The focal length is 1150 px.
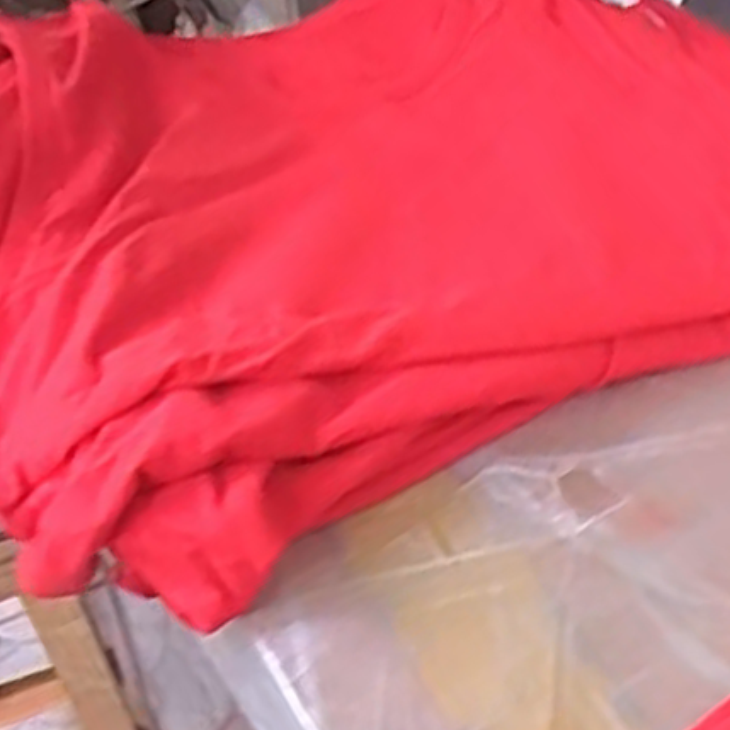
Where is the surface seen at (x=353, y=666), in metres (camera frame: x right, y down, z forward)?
(-0.005, 0.123, 0.469)

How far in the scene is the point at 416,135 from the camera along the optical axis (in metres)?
0.675

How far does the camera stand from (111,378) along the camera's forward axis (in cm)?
52.7

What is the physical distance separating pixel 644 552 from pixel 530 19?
381mm

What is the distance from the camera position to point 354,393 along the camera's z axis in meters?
0.520

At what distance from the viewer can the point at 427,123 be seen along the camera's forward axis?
2.233ft

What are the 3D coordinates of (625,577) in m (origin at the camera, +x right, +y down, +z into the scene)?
(0.112, 0.091, 0.488)

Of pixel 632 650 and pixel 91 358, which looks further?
pixel 91 358

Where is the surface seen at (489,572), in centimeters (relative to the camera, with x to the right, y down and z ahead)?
(5.4, 8.9, 49.2)

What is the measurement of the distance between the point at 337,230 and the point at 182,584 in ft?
0.679

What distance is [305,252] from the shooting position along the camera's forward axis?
0.587 metres

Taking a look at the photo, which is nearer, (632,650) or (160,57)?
(632,650)

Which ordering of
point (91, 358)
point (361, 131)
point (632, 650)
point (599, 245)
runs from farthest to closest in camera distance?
point (361, 131) > point (599, 245) > point (91, 358) > point (632, 650)

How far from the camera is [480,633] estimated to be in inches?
18.61

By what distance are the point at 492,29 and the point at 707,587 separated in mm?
393

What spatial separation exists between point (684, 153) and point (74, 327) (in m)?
0.345

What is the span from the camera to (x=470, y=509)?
20.30 inches

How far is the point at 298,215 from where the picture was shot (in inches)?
24.32

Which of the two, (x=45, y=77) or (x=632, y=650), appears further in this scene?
(x=45, y=77)

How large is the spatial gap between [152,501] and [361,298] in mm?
143

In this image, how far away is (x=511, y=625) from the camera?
47.4 centimetres

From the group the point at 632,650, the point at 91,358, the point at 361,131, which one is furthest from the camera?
the point at 361,131

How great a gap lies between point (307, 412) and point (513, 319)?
11.9 centimetres
